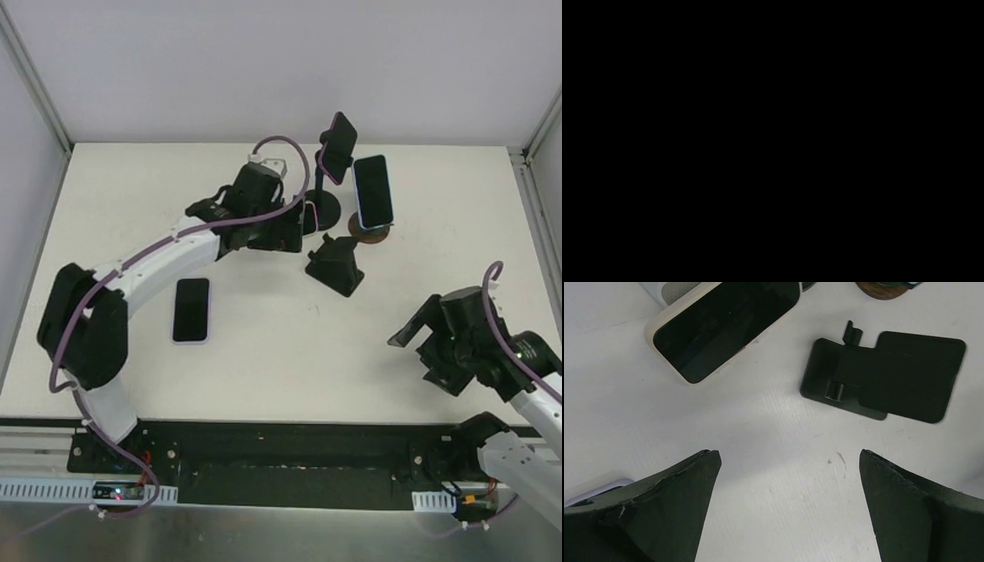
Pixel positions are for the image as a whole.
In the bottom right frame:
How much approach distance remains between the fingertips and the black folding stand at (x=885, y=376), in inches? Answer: About 3.1 in
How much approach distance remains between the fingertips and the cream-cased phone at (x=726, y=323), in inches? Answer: About 5.2 in
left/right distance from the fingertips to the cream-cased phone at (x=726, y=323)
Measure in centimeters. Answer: 5.6 cm left
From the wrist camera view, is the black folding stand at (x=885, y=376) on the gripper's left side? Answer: No
